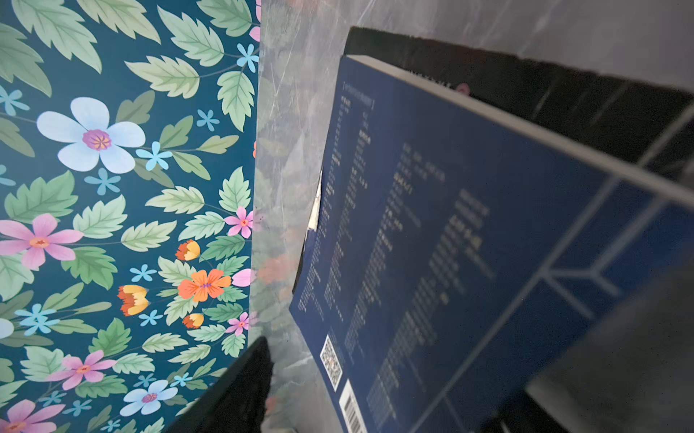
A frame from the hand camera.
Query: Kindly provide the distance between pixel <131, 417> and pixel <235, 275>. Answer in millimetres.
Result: approx. 344 millimetres
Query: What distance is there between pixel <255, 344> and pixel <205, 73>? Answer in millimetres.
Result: approx. 372 millimetres
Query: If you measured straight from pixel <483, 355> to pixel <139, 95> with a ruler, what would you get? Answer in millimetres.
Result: approx. 426 millimetres
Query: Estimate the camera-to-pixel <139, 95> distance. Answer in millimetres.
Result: approx. 304 millimetres
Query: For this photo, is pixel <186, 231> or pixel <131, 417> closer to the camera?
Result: pixel <186, 231>
